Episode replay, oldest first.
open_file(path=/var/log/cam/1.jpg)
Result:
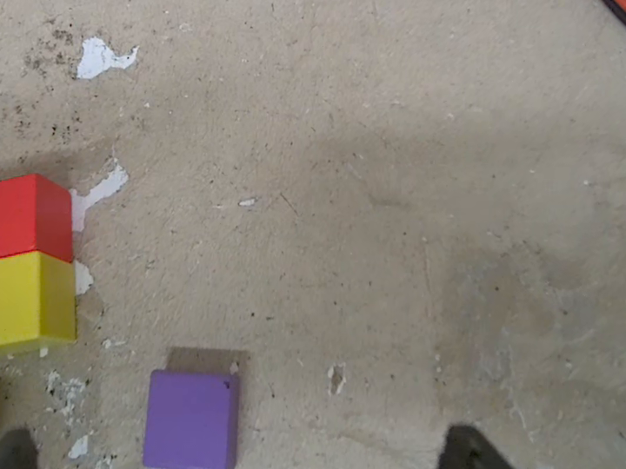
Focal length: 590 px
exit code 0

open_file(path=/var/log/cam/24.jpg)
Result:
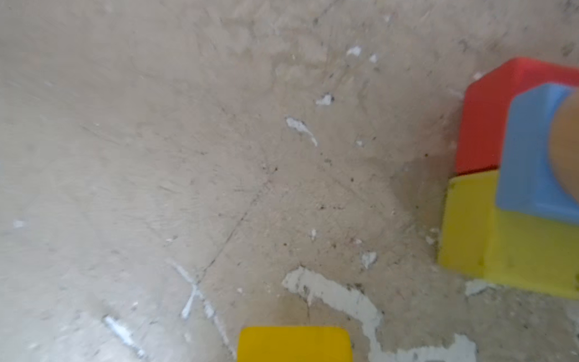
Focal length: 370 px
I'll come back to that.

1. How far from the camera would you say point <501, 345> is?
13 cm
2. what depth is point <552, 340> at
13 cm
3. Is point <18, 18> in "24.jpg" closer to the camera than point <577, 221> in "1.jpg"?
yep
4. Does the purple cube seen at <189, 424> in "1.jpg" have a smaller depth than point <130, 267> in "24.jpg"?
nope
